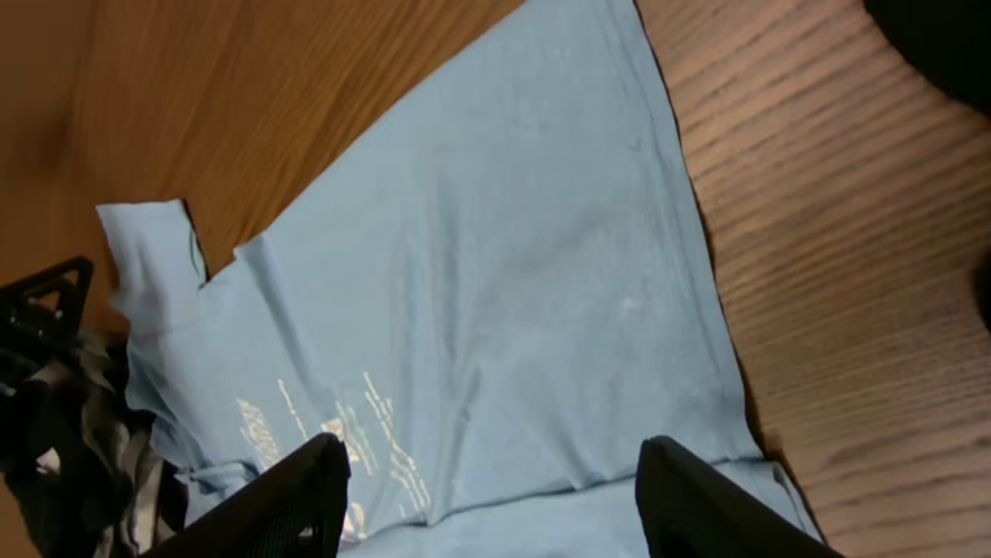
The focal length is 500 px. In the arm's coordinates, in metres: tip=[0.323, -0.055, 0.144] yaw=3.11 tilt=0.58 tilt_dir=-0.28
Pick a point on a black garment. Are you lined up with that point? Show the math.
Black garment: at (937, 30)
Going straight down, the gripper lands at: (681, 270)
Offset right in the picture ≈ 0.067 m
Offset up in the picture ≈ 0.088 m
Picture right, in the arm's axes = (cos(yaw), sin(yaw)) = (cos(3.11), sin(3.11)) = (-1.000, 0.032)
Picture up, in the arm's axes = (-sin(yaw), cos(yaw)) = (-0.032, -1.000)
Move = offset right * picture right + offset up * picture up = 0.067 * (-1.000, 0.032) + 0.088 * (-0.032, -1.000) = (-0.070, -0.086) m
Goal = tip + move = (0.323, -0.055) + (-0.070, -0.086) = (0.253, -0.141) m
Distance to move = sqrt((-0.070)^2 + (-0.086)^2) = 0.111 m
Lined up (within 0.02 m)? 0.111 >= 0.02, so no
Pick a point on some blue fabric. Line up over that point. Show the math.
Blue fabric: at (462, 316)
Going straight down, the gripper lands at: (681, 270)
Offset right in the picture ≈ -0.120 m
Offset up in the picture ≈ -0.049 m
Picture right, in the arm's axes = (cos(yaw), sin(yaw)) = (cos(3.11), sin(3.11)) = (-1.000, 0.032)
Picture up, in the arm's axes = (-sin(yaw), cos(yaw)) = (-0.032, -1.000)
Move = offset right * picture right + offset up * picture up = -0.120 * (-1.000, 0.032) + (-0.049) * (-0.032, -1.000) = (0.122, 0.045) m
Goal = tip + move = (0.323, -0.055) + (0.122, 0.045) = (0.445, -0.010) m
Distance to move = sqrt(0.122^2 + 0.045^2) = 0.130 m
Already lined up (within 0.02 m)? 0.130 >= 0.02, so no
